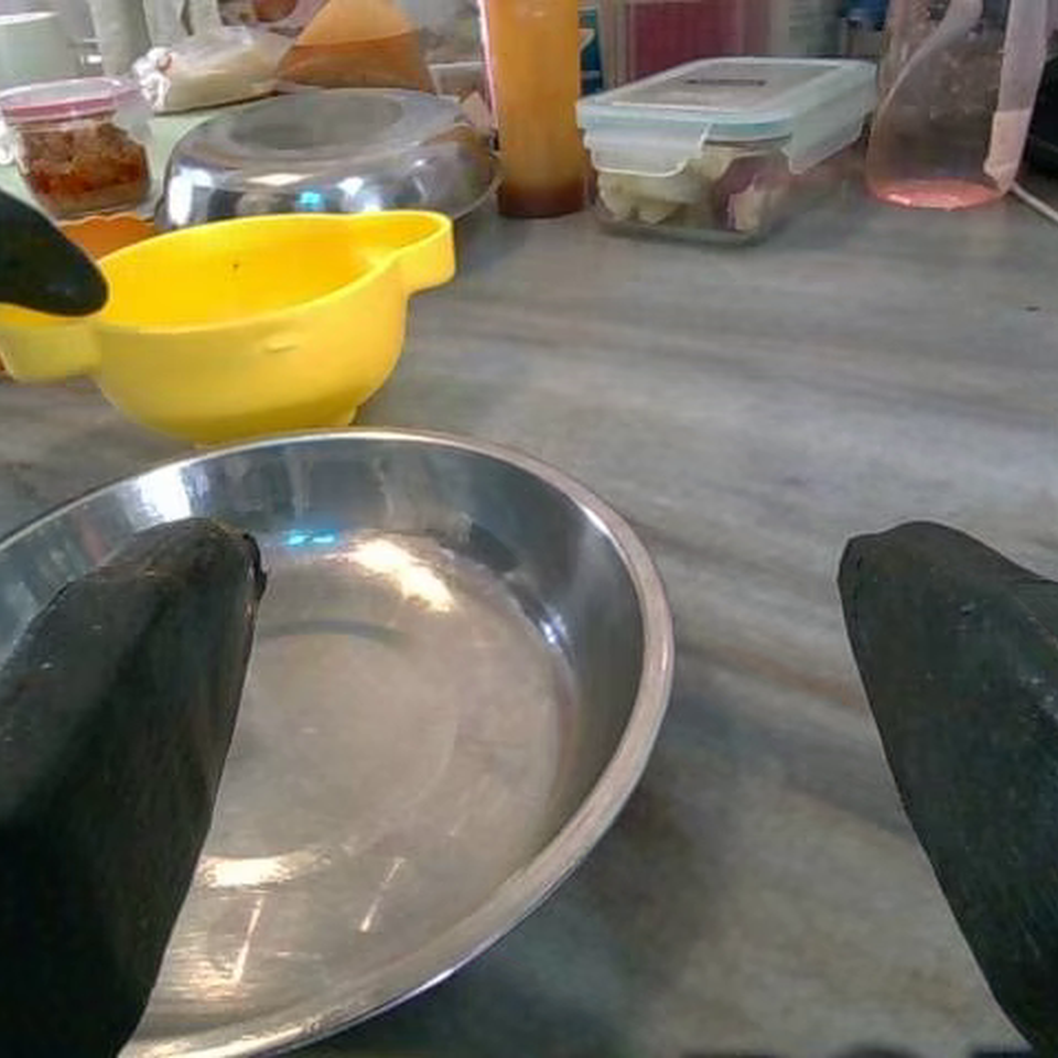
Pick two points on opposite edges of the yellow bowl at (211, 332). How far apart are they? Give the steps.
Real span ~ 11.5 cm
Opposite edges: (6, 363), (403, 305)
Span in the image = sqrt((403 - 6)**2 + (363 - 305)**2) = 401 px
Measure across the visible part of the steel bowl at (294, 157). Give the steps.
Real span ~ 16.1 cm
Opposite edges: (169, 161), (490, 151)
Span in the image = sqrt((490 - 169)**2 + (161 - 151)**2) = 321 px
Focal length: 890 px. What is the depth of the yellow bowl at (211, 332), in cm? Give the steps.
Distance = focal length * real span / span in the image = 890 * 11.5 / 401 = 25.5 cm
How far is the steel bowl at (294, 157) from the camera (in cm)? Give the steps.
Distance = focal length * real span / span in the image = 890 * 16.1 / 321 = 44.6 cm
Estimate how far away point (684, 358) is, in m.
0.329
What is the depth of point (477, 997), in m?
0.141
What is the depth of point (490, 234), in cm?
47.1
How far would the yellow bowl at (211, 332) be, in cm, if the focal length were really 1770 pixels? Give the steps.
Distance = focal length * real span / span in the image = 1770 * 11.5 / 401 = 50.8 cm
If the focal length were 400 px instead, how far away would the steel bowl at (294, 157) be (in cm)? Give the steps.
Distance = focal length * real span / span in the image = 400 * 16.1 / 321 = 20.1 cm
